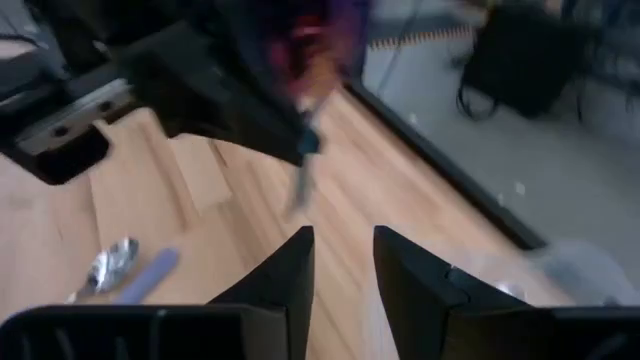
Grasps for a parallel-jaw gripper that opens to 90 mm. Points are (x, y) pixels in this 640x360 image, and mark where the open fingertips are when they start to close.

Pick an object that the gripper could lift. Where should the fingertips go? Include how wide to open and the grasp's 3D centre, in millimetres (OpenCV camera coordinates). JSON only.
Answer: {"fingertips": [[100, 252], [131, 285]], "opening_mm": 51, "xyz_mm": [-184, 79, 293]}

